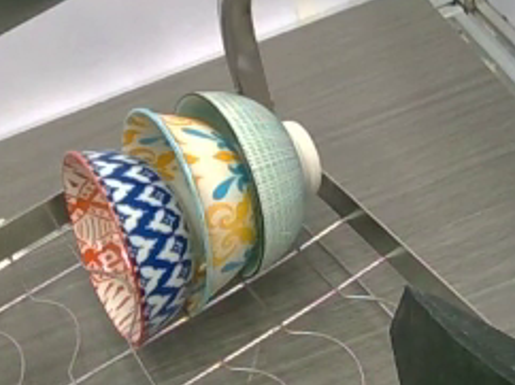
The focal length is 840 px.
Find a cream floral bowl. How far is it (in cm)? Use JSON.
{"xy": [201, 169], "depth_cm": 43.4}
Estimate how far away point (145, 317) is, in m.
0.439
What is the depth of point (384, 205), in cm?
55.6
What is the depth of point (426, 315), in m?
0.134
